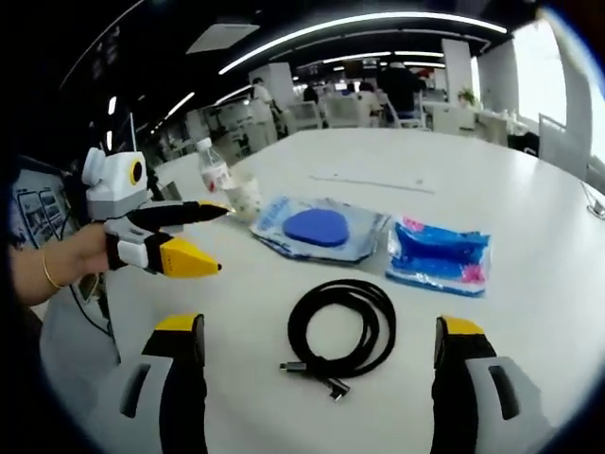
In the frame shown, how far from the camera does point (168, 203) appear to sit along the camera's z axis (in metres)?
0.210

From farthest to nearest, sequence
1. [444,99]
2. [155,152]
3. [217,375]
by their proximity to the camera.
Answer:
[155,152] > [444,99] > [217,375]

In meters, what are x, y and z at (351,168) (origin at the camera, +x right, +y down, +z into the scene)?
(0.093, -0.156, 0.488)

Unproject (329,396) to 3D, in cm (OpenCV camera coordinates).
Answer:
(1.3, 14.7, 13.1)

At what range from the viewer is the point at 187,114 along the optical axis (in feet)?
13.076

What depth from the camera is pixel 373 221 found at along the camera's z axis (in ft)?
0.940

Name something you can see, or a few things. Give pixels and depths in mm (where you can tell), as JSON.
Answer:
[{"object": "small blue packet", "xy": [440, 253], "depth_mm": 207}, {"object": "coiled black cable", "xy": [340, 331]}, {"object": "white counter", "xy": [529, 218]}]

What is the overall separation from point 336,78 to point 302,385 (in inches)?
148.75

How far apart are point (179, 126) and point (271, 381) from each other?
6082 millimetres

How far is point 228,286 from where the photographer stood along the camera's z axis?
257mm

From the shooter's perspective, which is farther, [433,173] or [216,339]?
[433,173]

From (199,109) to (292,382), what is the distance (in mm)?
6139

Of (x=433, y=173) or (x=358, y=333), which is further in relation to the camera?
(x=433, y=173)

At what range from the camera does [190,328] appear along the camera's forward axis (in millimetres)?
75

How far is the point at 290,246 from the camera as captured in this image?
29.0 cm

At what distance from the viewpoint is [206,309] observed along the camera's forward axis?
0.749 feet

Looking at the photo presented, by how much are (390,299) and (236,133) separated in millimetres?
5128

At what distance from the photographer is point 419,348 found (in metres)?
0.147
